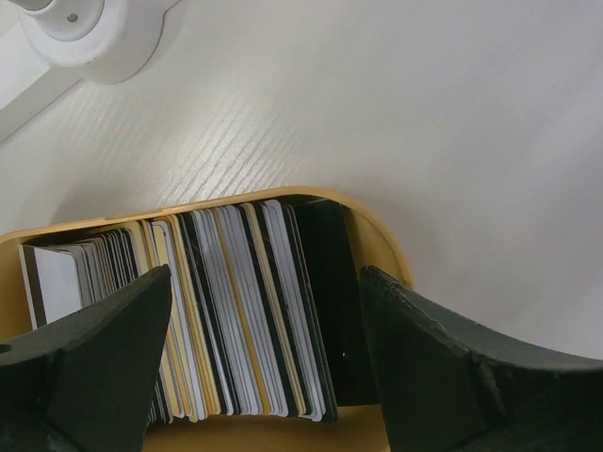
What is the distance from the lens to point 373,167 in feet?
0.566

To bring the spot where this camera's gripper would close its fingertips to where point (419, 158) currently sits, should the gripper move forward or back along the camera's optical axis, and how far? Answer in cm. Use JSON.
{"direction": "forward", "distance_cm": 2.0}

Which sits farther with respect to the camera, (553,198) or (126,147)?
(126,147)

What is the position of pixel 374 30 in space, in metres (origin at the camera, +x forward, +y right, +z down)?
(0.167, 0.029, -0.079)

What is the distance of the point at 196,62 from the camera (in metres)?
0.183

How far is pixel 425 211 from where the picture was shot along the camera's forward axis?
17.0 cm

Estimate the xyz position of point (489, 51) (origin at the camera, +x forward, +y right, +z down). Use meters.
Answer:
(0.160, 0.071, -0.066)

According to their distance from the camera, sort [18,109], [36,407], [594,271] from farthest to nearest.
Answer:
[18,109] → [594,271] → [36,407]

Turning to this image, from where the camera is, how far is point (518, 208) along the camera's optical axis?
0.536 ft

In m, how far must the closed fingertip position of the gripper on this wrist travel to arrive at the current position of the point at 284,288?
0.011

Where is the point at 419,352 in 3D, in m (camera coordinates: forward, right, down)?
(0.092, 0.026, 0.028)

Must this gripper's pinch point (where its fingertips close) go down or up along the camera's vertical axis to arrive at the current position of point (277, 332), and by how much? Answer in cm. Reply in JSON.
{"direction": "down", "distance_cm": 2.4}

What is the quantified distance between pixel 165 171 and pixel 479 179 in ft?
0.451

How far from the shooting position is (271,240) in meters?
0.154

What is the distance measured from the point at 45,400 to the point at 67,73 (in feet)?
0.574

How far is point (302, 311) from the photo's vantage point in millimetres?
154

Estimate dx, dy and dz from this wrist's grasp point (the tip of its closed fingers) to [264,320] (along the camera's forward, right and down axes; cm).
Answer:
(0.8, -0.1, 1.9)

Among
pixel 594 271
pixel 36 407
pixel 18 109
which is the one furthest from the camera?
pixel 18 109

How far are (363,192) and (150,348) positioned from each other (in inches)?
4.10

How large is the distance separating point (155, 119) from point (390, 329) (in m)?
0.145

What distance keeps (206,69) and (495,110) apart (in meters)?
0.122

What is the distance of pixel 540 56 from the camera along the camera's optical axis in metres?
0.157

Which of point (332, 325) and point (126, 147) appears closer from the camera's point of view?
point (332, 325)

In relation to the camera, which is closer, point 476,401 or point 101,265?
point 476,401

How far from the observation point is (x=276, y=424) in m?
0.166

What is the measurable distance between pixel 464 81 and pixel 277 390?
14.0cm

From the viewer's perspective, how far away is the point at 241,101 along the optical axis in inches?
7.13
